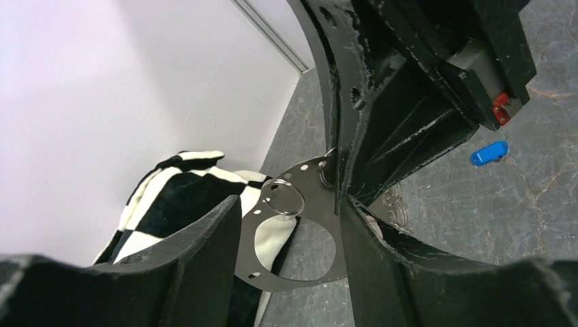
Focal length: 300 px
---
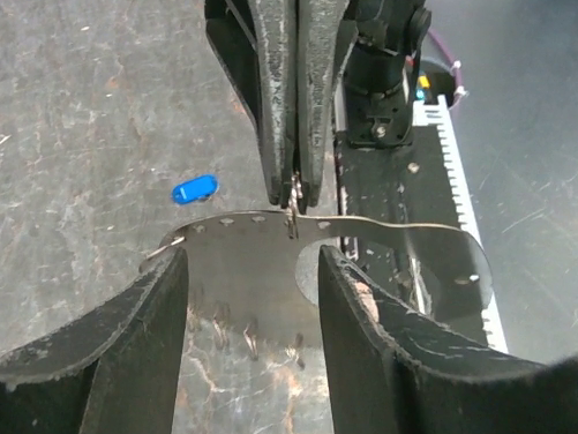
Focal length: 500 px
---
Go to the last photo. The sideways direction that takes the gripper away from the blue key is right.
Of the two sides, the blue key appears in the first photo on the right.
